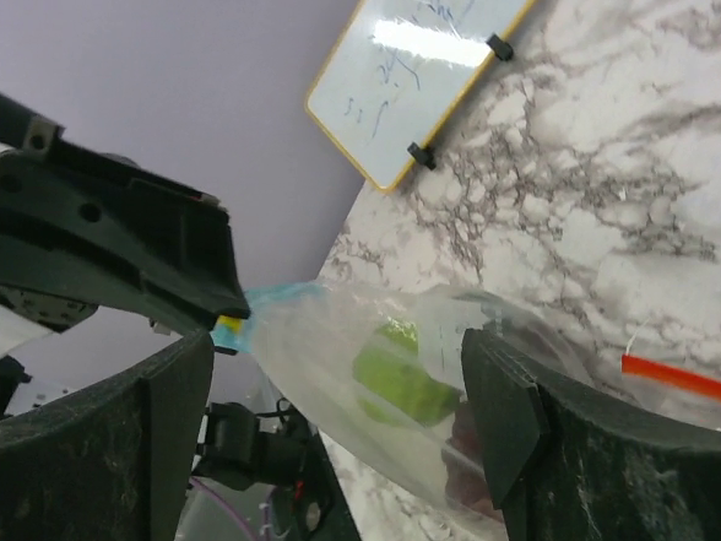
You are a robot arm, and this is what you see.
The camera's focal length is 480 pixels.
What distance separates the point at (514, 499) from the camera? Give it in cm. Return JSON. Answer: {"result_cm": 10.1}
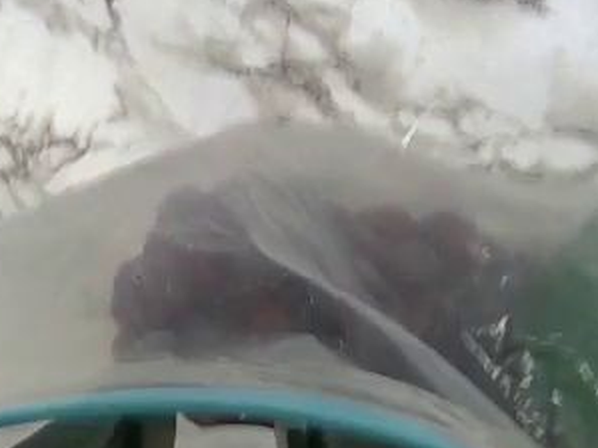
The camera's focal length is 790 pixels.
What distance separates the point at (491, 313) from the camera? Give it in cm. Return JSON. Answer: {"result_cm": 27.5}
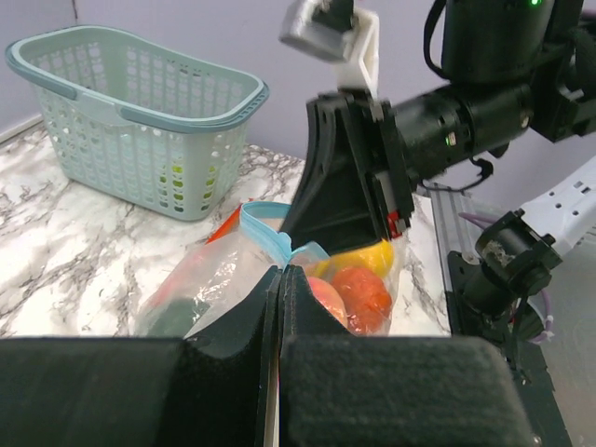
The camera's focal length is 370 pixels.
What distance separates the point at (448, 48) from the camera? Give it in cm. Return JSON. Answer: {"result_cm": 22.3}
